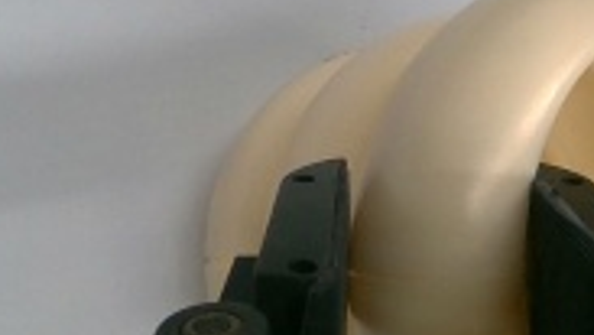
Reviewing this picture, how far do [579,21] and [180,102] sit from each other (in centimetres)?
10.9

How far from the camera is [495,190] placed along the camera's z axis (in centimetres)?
8.3

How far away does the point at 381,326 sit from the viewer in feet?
0.281

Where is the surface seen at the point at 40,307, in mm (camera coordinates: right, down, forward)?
(-55, 31, 159)

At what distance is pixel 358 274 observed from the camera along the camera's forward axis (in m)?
0.090

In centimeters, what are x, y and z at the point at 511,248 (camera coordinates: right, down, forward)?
(2.7, 1.0, 8.5)

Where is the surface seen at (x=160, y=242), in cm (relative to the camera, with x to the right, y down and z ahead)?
(-3.2, 1.8, 17.2)

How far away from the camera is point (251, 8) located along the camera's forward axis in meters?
0.190

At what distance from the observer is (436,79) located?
89mm

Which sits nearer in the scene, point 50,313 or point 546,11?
point 546,11

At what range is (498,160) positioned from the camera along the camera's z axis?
0.084m

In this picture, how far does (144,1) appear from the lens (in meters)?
0.178

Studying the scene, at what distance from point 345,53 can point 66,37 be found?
73mm

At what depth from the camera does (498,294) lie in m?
0.084

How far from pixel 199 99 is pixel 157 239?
0.119ft

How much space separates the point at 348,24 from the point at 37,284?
10.7cm

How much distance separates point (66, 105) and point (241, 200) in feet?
0.146

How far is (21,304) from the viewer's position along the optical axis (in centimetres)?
15.7

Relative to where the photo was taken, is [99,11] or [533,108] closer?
[533,108]

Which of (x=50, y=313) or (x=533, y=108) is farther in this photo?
(x=50, y=313)
